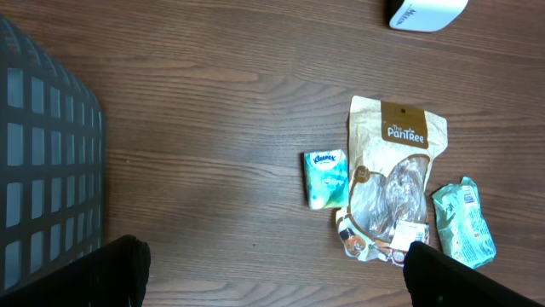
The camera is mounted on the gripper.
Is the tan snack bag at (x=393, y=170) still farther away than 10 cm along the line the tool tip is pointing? Yep
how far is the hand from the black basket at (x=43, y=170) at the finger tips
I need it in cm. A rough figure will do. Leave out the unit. 20
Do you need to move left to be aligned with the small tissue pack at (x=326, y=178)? Nope
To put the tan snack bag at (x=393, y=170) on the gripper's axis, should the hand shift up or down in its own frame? down
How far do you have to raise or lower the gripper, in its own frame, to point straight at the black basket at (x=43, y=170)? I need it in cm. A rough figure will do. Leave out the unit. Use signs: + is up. -3
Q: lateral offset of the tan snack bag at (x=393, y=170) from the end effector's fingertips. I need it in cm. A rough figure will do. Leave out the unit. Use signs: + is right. 16
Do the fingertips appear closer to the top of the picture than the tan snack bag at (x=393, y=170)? Nope
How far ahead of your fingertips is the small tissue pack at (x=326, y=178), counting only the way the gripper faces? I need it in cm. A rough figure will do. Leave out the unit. 24
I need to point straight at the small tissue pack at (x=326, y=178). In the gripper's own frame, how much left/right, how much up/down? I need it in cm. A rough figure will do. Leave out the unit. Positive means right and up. 7, -12
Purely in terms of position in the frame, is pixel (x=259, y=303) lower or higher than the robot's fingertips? Lower
